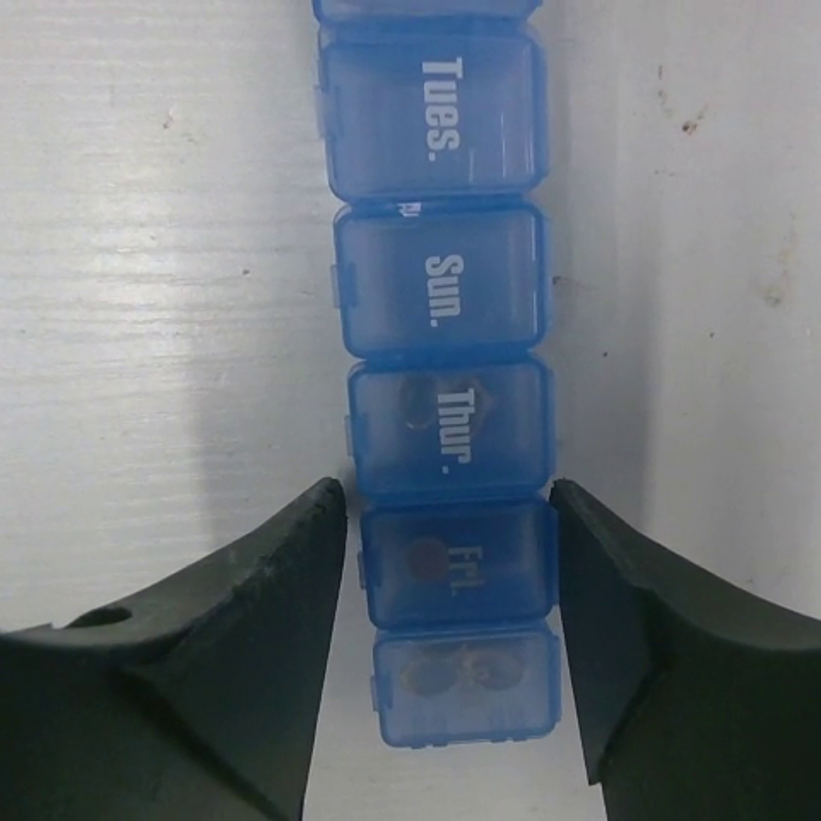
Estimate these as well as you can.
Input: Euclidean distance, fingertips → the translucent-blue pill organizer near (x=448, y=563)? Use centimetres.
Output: 2.0 centimetres
